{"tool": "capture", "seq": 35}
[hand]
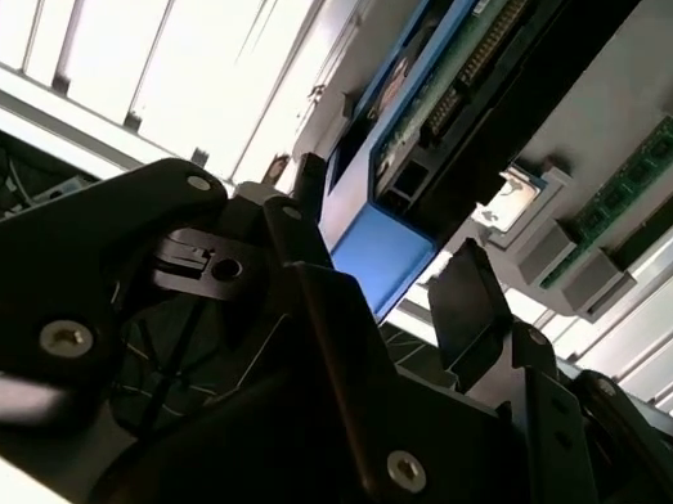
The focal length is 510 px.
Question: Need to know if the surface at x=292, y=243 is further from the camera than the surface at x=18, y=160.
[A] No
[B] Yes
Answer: A

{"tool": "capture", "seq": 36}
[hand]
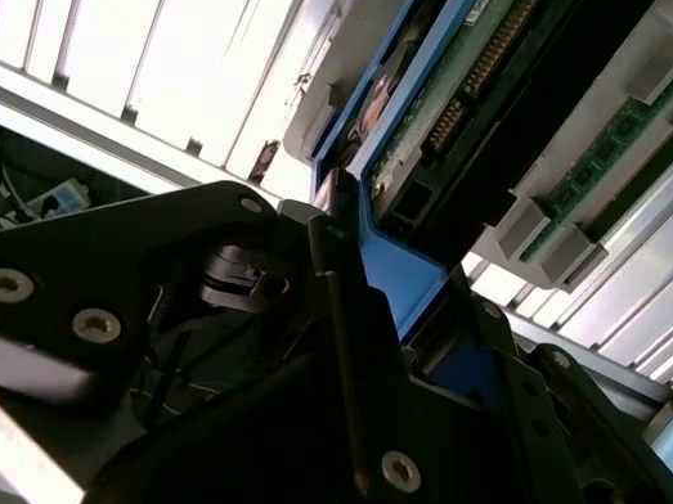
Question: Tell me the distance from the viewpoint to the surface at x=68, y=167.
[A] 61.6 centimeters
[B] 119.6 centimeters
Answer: B

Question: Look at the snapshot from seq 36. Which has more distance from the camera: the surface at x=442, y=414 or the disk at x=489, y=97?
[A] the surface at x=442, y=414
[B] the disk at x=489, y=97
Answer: B

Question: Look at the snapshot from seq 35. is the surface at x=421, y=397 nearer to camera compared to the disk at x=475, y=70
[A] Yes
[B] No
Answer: A

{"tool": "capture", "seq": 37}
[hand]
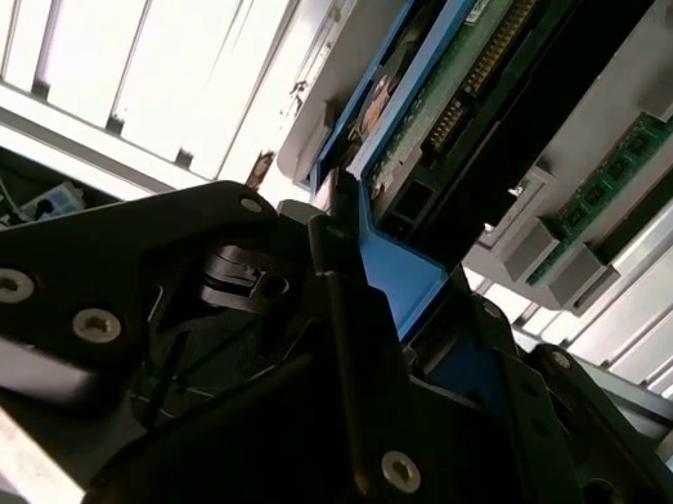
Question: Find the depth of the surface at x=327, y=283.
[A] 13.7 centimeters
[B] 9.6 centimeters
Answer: B

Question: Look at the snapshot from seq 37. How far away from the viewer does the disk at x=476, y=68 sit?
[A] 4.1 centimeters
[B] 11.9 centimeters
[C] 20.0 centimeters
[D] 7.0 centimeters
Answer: B

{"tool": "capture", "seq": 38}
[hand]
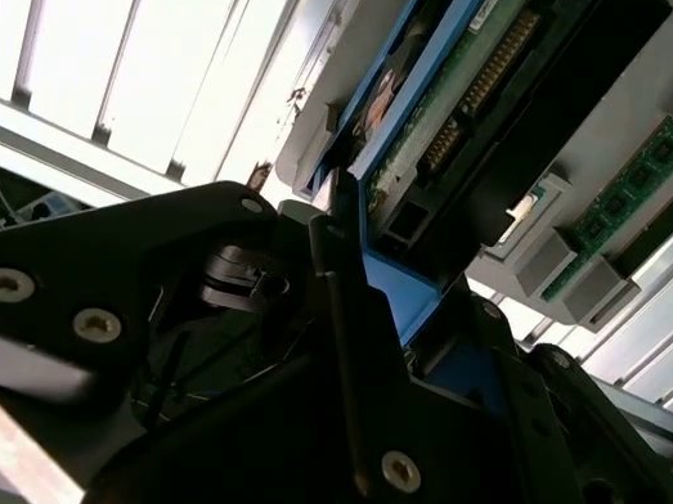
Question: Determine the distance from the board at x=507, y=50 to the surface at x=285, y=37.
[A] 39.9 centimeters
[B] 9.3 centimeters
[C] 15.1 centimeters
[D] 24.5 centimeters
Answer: C

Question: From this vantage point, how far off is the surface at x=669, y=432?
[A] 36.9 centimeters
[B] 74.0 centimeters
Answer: A

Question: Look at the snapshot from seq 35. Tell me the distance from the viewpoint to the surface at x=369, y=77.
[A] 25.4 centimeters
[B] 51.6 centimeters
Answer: A

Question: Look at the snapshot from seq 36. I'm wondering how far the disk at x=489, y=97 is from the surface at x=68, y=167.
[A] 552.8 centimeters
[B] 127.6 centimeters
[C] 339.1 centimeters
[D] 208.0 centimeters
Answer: B

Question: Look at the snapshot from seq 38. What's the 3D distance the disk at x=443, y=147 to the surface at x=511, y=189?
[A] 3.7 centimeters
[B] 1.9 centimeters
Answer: B

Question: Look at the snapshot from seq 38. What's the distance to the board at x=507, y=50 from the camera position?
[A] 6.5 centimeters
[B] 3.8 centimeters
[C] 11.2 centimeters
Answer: C

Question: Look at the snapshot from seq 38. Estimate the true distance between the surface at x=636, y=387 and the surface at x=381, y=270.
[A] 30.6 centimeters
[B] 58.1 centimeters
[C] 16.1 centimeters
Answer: A

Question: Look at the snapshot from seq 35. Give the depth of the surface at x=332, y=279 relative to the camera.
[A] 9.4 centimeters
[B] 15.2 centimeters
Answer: A

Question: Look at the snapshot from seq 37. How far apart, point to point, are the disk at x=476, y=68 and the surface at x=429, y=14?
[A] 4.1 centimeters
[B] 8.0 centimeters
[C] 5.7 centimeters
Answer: B

